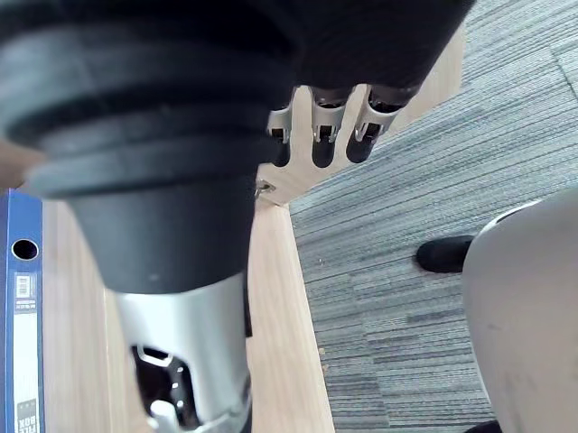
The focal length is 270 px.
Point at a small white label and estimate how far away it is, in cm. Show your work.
Location: (23, 280)
Opposite edges: (23, 274), (23, 298)
Size in the image = 298 - 274 = 24 px
Physical size ≈ 2.7 cm
Distance from the camera = focal length * physical size / size in the image = 270 * 2.7 / 24 = 30.4 cm
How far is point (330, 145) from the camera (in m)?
0.184
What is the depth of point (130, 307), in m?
0.050
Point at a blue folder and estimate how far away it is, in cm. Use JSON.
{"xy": [21, 209], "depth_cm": 32.4}
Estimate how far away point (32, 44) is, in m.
0.033
